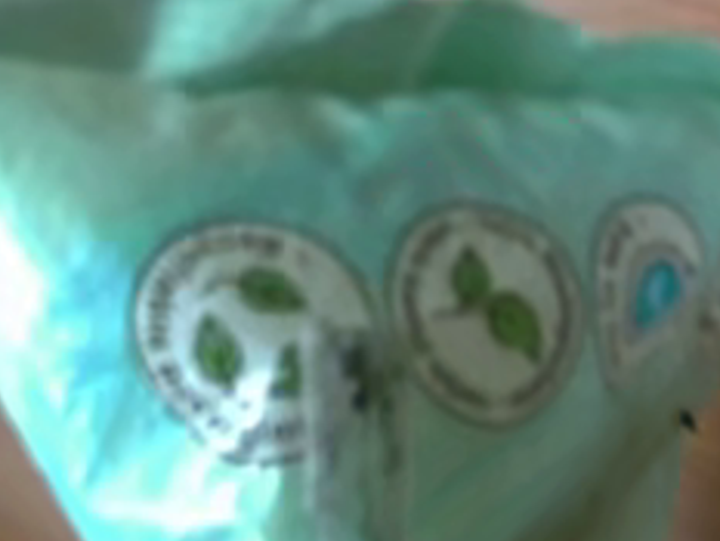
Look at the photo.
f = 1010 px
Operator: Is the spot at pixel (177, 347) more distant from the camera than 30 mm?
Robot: yes
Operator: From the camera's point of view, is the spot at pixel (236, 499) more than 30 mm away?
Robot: yes
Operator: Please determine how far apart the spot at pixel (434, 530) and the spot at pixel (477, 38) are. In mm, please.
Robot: 46 mm
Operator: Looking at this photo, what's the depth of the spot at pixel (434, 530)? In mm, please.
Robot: 68 mm
